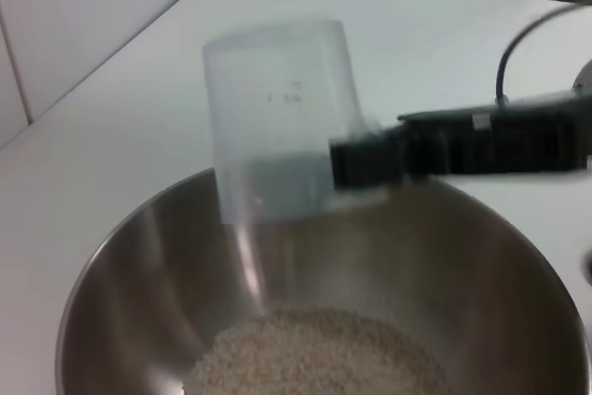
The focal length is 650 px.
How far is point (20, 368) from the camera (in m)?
0.370
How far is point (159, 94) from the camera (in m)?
0.600
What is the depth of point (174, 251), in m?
0.354
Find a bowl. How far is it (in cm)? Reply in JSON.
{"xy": [422, 261], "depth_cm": 37.0}
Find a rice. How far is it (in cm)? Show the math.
Location: (290, 351)
Endpoints: (209, 351), (424, 351)
Span in the image = 424 - 209 = 215 px
Real span ≈ 11.9 cm
Depth = focal length * real span / span in the image = 650 * 11.9 / 215 = 36.0 cm
